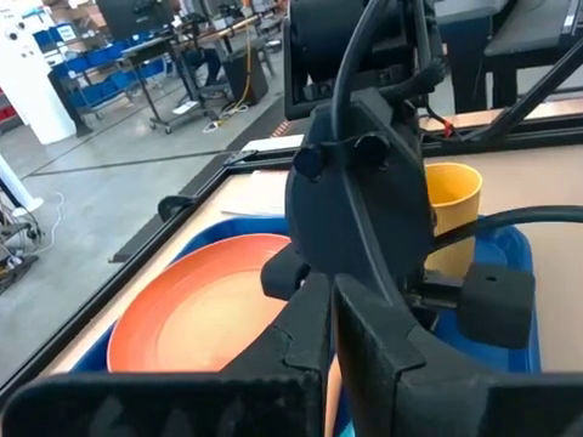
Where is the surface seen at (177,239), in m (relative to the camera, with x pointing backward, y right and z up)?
(-0.706, -0.203, -0.038)

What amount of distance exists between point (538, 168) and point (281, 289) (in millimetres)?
457

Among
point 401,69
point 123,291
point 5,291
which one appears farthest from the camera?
point 5,291

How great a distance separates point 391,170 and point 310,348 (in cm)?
12.3

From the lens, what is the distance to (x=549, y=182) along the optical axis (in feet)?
1.705

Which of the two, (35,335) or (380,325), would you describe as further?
(35,335)

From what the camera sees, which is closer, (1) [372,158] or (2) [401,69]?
(1) [372,158]

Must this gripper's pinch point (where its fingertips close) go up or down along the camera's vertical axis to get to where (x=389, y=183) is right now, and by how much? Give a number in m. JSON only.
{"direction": "up", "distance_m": 0.035}

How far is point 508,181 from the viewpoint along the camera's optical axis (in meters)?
0.550

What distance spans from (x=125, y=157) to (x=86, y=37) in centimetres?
183.8

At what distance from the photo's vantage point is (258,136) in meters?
3.903

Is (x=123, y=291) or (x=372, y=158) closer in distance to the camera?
(x=372, y=158)

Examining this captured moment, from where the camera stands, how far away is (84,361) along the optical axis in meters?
0.466

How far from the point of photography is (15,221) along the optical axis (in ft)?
11.543

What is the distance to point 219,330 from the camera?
1.515 ft

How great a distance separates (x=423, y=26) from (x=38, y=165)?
622.6cm

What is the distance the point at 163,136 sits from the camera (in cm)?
504.1

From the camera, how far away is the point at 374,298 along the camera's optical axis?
0.087 meters

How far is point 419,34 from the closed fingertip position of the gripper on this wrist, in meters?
0.157

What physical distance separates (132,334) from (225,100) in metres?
5.032

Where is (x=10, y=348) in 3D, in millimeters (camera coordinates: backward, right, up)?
(-2207, -1590, -739)

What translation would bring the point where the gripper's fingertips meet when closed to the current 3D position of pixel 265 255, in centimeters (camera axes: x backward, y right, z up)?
(-43.4, -4.7, -3.1)

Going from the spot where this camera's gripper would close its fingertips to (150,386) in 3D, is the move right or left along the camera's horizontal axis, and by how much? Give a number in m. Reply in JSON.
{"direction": "left", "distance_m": 0.024}

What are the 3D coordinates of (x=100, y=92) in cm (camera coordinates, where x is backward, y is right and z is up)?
(-553.2, -268.6, 176.7)

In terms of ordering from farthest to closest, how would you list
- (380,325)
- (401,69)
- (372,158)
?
1. (401,69)
2. (372,158)
3. (380,325)

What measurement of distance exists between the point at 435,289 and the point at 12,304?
3114 mm

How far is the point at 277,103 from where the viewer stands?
4733 millimetres
